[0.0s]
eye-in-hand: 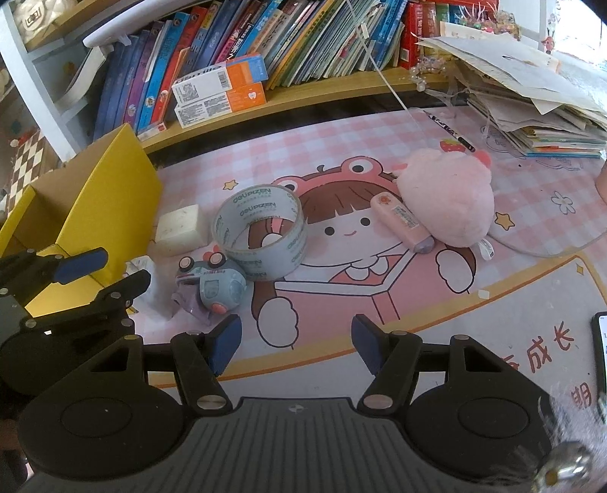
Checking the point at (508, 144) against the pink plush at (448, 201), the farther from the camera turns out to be the point at (508, 144).
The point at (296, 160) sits 13.9 in from the camera.
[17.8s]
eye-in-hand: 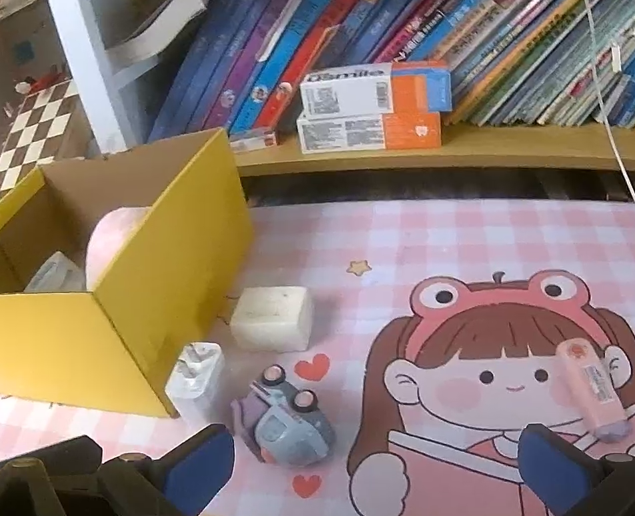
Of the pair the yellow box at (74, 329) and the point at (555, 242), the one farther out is the point at (555, 242).
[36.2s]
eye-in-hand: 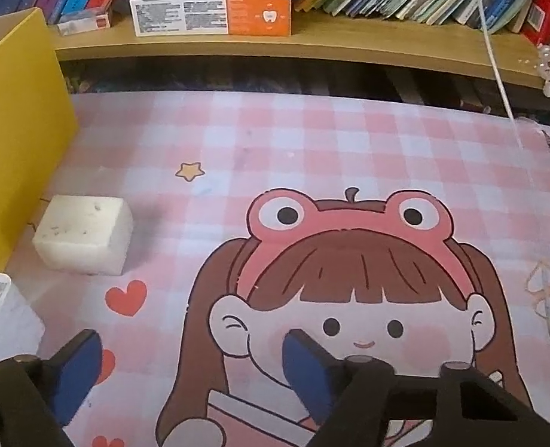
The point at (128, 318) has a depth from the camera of 9.3 in.
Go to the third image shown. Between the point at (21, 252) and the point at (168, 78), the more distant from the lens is the point at (168, 78).
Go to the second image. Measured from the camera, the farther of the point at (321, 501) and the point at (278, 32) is the point at (278, 32).
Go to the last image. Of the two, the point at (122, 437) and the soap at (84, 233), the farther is the soap at (84, 233).
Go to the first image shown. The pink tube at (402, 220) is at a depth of 9.5 in.
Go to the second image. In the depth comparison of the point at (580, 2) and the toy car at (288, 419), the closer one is the toy car at (288, 419).
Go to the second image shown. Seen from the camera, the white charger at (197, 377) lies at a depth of 11.2 in.
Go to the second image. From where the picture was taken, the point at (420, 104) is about 18.0 in away.
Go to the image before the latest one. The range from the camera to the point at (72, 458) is 5.5 in.
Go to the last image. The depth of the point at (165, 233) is 10.9 in.
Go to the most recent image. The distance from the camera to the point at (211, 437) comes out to 7.7 in.
